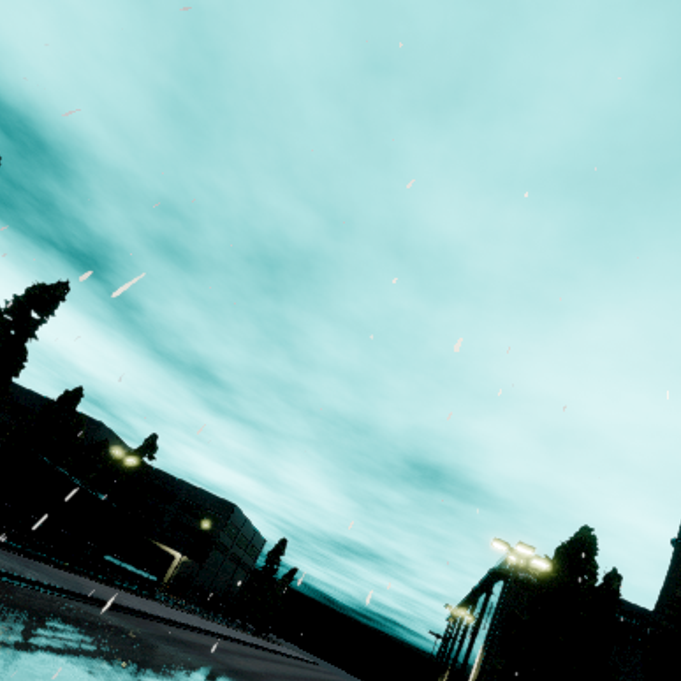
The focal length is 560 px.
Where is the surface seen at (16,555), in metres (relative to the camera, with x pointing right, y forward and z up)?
(-17.06, 28.39, -11.54)

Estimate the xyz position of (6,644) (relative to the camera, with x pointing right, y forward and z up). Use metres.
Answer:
(-7.63, 12.04, -7.03)

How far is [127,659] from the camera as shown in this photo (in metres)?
17.3

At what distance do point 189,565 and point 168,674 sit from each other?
61.3 metres

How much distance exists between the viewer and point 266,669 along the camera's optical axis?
3889 centimetres

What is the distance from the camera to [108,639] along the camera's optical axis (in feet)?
62.5

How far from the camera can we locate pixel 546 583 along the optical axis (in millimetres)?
31442

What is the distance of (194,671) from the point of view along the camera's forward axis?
21.6 metres

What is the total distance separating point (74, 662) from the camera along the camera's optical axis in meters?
13.5

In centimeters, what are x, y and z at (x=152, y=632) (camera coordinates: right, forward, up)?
(-966, 2715, -1516)

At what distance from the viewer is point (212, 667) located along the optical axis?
25.3 m

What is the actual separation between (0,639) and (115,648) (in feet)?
22.5

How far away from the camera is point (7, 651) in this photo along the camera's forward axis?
1157 cm

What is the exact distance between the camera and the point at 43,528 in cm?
3228
